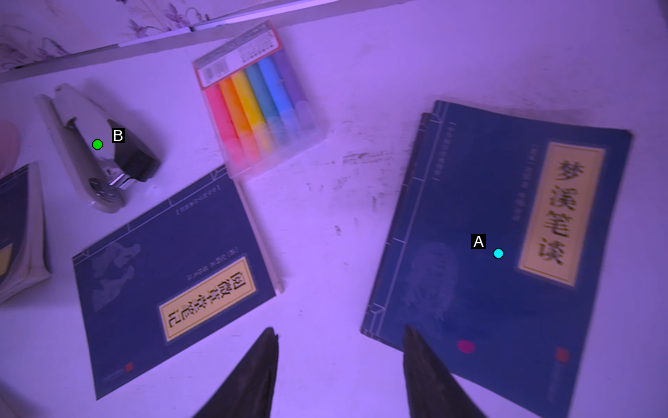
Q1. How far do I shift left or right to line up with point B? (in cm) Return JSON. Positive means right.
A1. {"right_cm": -23.9}

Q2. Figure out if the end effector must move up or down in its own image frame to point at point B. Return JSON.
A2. {"answer": "up"}

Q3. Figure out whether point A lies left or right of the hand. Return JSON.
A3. {"answer": "right"}

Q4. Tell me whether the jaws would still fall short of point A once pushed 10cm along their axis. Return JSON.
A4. {"answer": false}

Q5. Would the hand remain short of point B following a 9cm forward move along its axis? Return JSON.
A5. {"answer": true}

